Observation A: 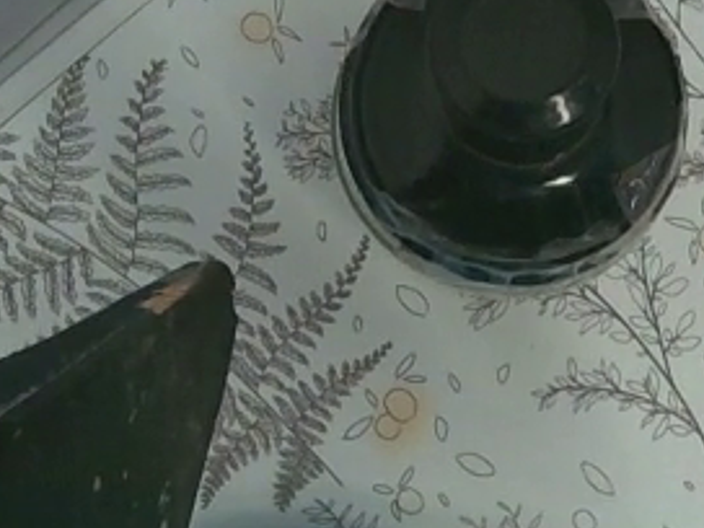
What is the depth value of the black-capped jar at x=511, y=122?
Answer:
0.132 m
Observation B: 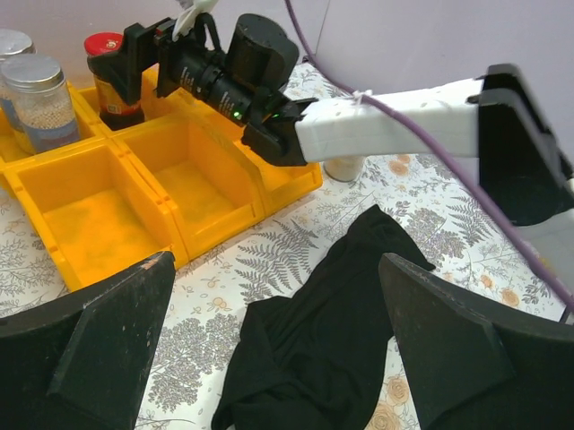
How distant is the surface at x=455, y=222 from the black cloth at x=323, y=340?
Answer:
0.352 m
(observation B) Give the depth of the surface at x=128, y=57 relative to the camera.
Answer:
0.377 m
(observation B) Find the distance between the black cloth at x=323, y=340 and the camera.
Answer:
0.399 m
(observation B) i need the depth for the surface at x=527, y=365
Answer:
0.060 m
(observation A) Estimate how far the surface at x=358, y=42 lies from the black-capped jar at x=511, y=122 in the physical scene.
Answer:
0.044 m
